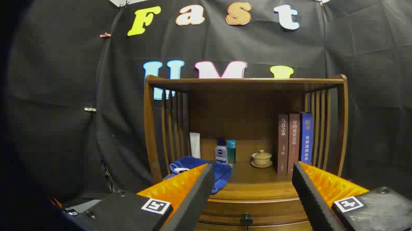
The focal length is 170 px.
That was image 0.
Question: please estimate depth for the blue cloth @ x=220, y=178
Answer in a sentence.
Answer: Looking through the camera, the blue cloth @ x=220, y=178 is about 531 millimetres away.

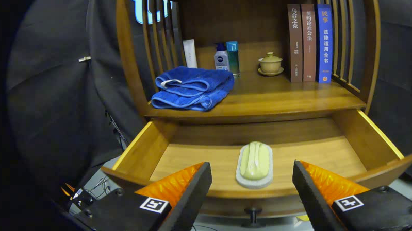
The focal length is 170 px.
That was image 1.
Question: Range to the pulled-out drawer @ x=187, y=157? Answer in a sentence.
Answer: In camera coordinates, the pulled-out drawer @ x=187, y=157 has a depth of 422 millimetres.

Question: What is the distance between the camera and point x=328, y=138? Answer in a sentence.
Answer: The distance between the camera and point x=328, y=138 comes out to 343 millimetres.

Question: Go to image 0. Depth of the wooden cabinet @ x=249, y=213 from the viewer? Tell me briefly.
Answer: The depth of the wooden cabinet @ x=249, y=213 is 412 millimetres.

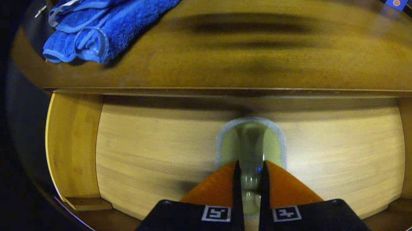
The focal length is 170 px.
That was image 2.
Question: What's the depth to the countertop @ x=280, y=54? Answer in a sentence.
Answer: The distance between the lens and the countertop @ x=280, y=54 is 86 millimetres.

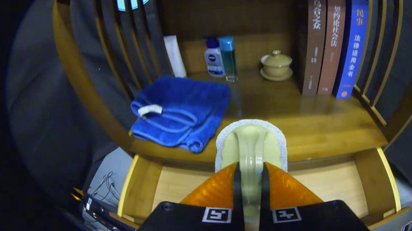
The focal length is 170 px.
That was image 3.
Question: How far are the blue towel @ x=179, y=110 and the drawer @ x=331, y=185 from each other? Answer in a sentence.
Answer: A straight line from the blue towel @ x=179, y=110 to the drawer @ x=331, y=185 would be 369 millimetres long.

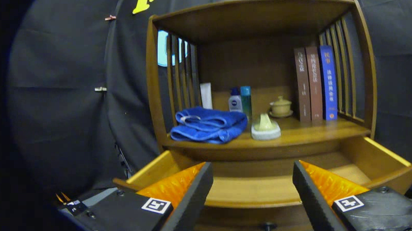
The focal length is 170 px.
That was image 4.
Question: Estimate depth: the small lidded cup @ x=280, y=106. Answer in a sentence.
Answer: From where the picture was taken, the small lidded cup @ x=280, y=106 is about 549 millimetres away.

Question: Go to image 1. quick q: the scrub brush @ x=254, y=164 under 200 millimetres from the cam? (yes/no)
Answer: no

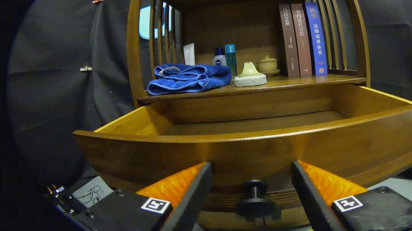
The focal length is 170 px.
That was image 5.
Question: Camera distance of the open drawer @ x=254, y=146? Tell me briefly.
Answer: The open drawer @ x=254, y=146 is at a depth of 134 millimetres.

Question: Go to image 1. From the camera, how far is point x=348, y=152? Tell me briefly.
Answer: Point x=348, y=152 appears at a camera distance of 280 millimetres.

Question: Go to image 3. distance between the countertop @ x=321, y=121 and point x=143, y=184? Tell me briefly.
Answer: From the countertop @ x=321, y=121 to point x=143, y=184 it is 418 millimetres.

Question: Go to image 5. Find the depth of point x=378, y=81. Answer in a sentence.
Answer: The estimated depth of point x=378, y=81 from the camera is 521 millimetres.

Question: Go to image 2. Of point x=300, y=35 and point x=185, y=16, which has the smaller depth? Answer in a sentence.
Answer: In the depth comparison of point x=300, y=35 and point x=185, y=16, the closer one is point x=300, y=35.

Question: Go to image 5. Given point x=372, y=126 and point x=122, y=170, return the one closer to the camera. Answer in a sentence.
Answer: Between point x=372, y=126 and point x=122, y=170, the one closer to the camera is point x=372, y=126.

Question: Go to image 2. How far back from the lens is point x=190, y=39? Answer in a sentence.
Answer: Relative to the camera, point x=190, y=39 sits at a depth of 107 millimetres.

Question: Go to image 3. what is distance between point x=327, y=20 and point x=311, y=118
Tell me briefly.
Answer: Between point x=327, y=20 and point x=311, y=118, the distance is 233 millimetres.

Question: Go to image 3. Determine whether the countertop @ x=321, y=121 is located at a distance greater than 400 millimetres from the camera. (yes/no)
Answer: no

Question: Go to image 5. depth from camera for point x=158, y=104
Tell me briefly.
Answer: The range from the camera to point x=158, y=104 is 442 millimetres.

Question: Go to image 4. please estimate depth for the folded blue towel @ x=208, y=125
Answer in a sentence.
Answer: Along the camera's viewing axis, the folded blue towel @ x=208, y=125 is 447 millimetres out.

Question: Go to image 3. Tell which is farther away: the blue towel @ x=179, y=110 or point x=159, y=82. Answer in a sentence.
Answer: Of the blue towel @ x=179, y=110 and point x=159, y=82, the one with the larger depth is point x=159, y=82.

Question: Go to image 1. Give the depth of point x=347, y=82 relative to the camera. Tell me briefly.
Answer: The range from the camera to point x=347, y=82 is 317 millimetres.

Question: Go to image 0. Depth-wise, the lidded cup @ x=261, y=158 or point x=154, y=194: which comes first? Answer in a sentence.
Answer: When the lidded cup @ x=261, y=158 and point x=154, y=194 are compared by distance to the camera, the closer is point x=154, y=194.

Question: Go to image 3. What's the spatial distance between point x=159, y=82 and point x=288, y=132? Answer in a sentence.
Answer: The segment joining point x=159, y=82 and point x=288, y=132 has a length of 304 millimetres.

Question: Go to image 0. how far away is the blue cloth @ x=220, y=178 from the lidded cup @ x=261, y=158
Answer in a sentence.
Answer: Measured in 3D, the distance from the lidded cup @ x=261, y=158 to the blue cloth @ x=220, y=178 is 208 millimetres.

